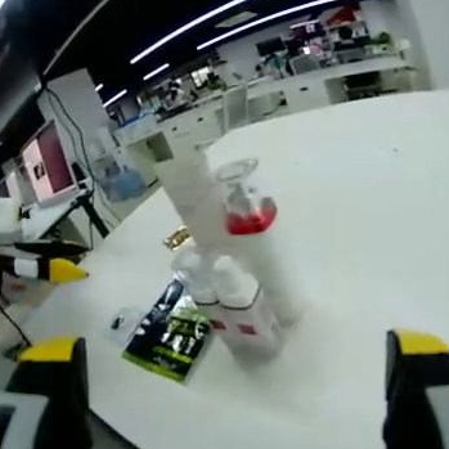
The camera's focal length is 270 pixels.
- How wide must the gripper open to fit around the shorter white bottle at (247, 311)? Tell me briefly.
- Approximately 3.4 cm.
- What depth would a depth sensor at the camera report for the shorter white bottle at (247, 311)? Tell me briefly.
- The camera is 19.8 cm from the shorter white bottle at (247, 311).
